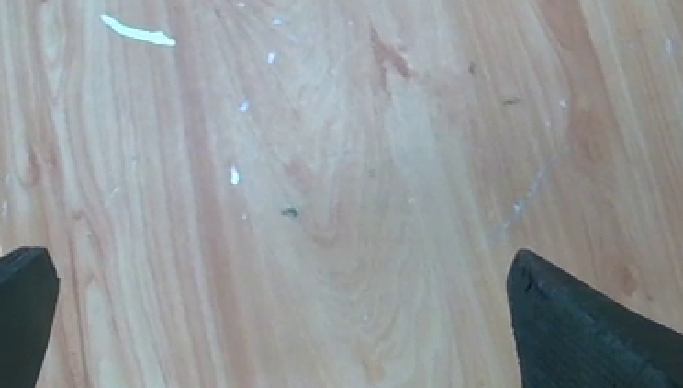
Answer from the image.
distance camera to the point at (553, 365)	123 millimetres.
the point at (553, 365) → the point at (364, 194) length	165 millimetres.
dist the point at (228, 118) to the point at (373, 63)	58 millimetres.
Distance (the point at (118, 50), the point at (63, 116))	34 millimetres.
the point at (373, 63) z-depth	290 millimetres.
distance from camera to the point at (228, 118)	295 millimetres.
